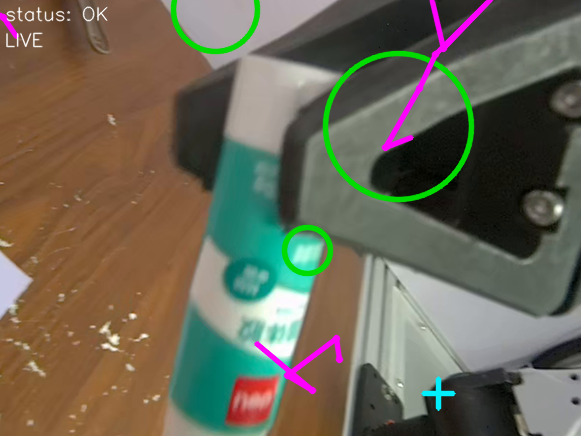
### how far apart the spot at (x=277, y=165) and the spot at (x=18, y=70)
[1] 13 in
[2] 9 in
[1]

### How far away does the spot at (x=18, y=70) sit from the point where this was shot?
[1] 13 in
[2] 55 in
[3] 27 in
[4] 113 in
[1]

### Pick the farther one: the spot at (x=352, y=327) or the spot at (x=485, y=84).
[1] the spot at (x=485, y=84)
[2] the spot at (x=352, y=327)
[2]

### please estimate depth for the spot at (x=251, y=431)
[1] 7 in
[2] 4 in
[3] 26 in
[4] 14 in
[2]

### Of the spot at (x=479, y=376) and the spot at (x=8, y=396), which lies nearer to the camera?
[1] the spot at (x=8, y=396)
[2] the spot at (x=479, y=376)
[1]

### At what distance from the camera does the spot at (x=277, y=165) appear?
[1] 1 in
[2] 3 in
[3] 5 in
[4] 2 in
[2]

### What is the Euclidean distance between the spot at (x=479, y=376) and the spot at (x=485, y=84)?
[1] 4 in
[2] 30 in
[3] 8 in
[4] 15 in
[4]

